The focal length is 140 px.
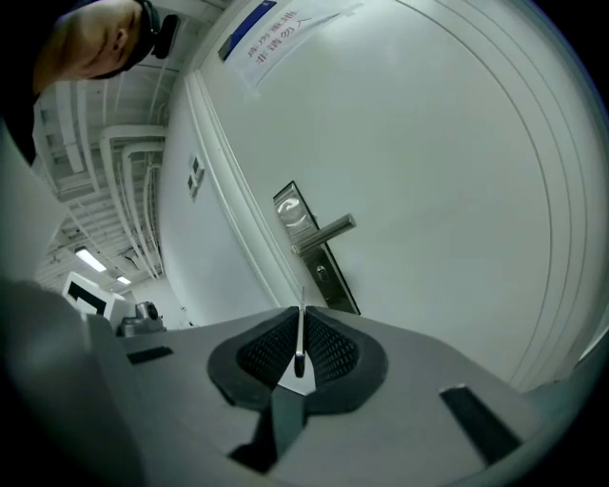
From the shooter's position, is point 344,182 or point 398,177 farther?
point 344,182

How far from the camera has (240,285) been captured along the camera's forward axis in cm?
55.0

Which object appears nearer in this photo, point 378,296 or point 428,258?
point 428,258

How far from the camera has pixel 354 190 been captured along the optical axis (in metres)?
0.230

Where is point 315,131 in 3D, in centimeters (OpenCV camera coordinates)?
(1.9, -20.0, 22.8)

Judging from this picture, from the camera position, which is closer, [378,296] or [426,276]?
[426,276]

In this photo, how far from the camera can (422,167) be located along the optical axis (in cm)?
16.4

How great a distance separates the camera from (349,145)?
20.8cm

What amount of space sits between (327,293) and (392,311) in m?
0.144

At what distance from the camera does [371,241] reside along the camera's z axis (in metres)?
0.239

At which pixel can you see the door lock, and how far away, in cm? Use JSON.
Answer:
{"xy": [316, 255], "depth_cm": 29.6}

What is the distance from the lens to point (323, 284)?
1.022ft

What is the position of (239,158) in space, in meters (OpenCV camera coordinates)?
(-0.183, -0.228, 0.350)

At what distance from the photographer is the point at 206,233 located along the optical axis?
1.933ft

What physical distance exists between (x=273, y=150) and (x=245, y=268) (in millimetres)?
383

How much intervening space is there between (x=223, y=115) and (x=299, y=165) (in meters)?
0.360

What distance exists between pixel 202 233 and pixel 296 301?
583 mm

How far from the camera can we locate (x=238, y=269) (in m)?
0.513
